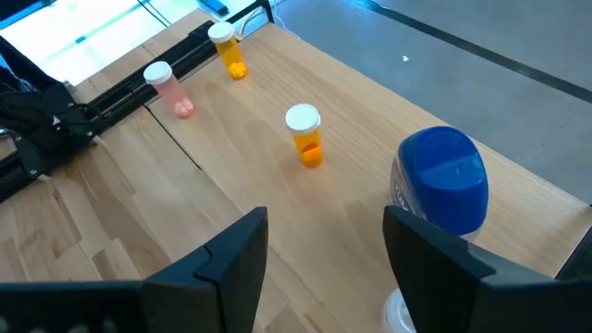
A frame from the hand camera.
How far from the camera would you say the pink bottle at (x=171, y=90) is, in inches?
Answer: 12.0
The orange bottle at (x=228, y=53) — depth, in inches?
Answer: 12.8
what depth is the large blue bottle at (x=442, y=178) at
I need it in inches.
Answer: 6.3
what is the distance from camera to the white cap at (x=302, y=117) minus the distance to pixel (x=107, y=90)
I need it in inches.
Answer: -15.0
